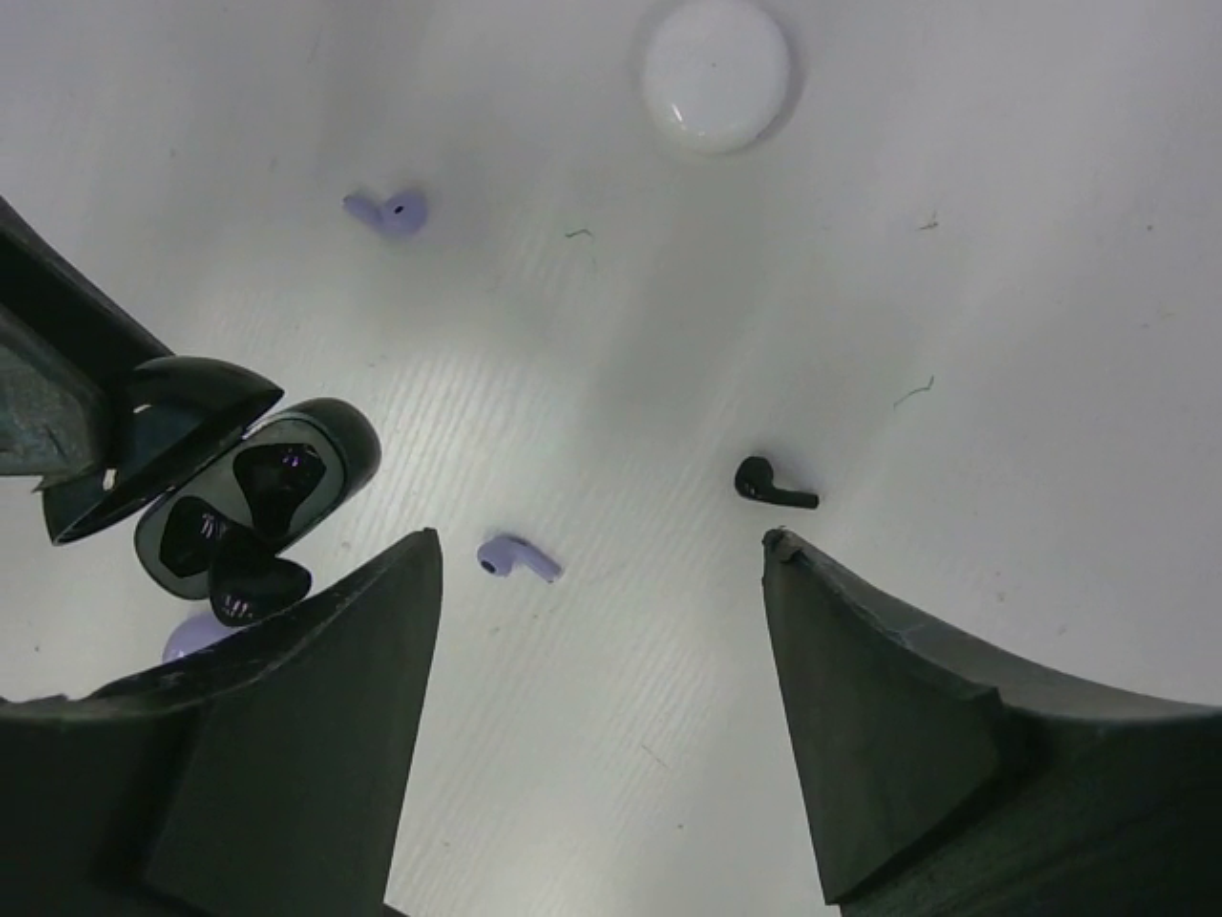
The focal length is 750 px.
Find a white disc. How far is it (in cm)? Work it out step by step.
Position in the image: (715, 81)
Opposite edges: (644, 76), (789, 76)
Apparent size = 789 - 644 = 145 px
Real size ≈ 4.8 cm
Distance = focal length × real size / apparent size = 750 × 4.8 / 145 = 24.8 cm
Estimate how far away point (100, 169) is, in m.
0.298
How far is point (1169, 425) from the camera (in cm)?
25.8
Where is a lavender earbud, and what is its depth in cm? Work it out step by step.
Position in the image: (503, 553)
Opposite edges: (478, 553), (552, 561)
Apparent size = √((552 - 478)² + (561 - 553)²) = 74 px
Real size ≈ 2.9 cm
Distance = focal length × real size / apparent size = 750 × 2.9 / 74 = 29.4 cm
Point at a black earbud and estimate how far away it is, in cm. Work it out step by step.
Position in the image: (753, 478)
Opposite edges: (739, 466), (794, 507)
Apparent size = √((794 - 739)² + (507 - 466)²) = 69 px
Real size ≈ 2.5 cm
Distance = focal length × real size / apparent size = 750 × 2.5 / 69 = 27.2 cm
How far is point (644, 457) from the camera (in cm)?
28.7
